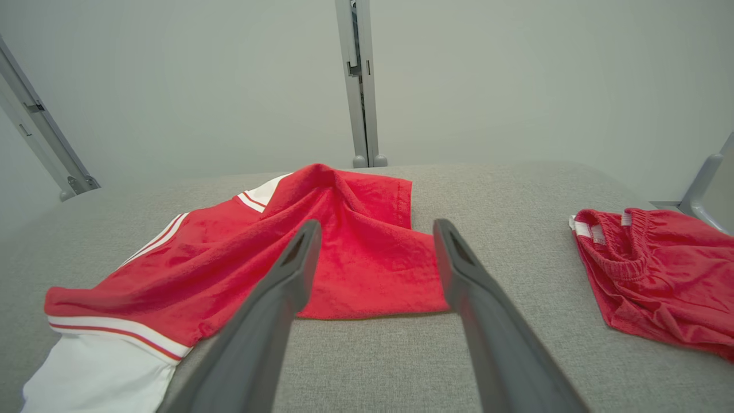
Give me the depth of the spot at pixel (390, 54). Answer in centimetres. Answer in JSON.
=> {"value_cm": 72.0}
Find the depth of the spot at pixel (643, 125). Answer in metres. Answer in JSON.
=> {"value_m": 0.740}
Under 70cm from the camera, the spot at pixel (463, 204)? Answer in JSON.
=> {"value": true}
